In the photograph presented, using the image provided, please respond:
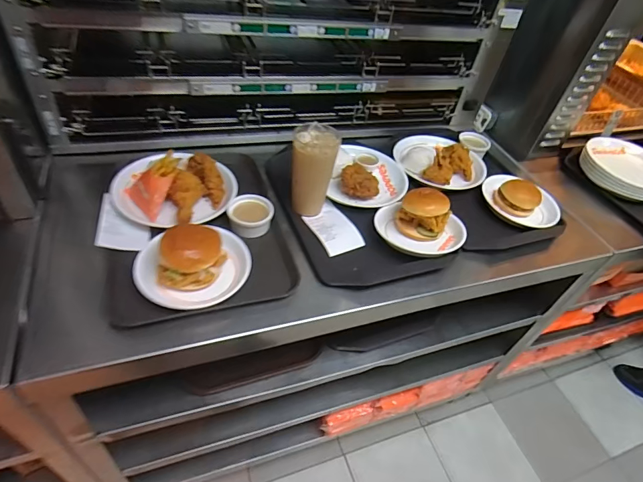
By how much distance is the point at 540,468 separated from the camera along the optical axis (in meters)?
1.352

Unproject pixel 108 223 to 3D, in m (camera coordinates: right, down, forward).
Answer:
(-0.367, -0.029, 0.686)

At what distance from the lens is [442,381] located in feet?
3.683

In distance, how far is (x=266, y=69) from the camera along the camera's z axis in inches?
33.04

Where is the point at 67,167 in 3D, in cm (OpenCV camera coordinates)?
(-53.6, -15.6, 84.1)

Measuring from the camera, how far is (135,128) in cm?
85.9

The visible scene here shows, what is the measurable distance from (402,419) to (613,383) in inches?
36.20

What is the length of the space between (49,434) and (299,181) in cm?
57.5

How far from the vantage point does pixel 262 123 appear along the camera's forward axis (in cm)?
92.7

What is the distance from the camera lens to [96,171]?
34.69 inches

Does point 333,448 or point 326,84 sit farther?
point 333,448

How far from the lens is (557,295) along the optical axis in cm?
94.6

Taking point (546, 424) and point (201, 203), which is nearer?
point (201, 203)

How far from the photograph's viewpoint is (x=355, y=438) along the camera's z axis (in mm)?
1307

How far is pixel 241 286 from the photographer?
64.8 cm

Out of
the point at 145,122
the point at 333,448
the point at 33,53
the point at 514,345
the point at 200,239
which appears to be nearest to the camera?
the point at 200,239

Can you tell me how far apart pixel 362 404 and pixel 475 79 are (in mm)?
899

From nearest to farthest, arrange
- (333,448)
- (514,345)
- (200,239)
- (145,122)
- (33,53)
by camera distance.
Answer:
1. (200,239)
2. (33,53)
3. (145,122)
4. (514,345)
5. (333,448)

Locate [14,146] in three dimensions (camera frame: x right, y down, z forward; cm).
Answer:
(-50.5, -15.6, 65.6)

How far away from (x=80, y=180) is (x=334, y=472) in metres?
1.097

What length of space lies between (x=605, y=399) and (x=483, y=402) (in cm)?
58.9

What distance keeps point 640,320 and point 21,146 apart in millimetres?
1912
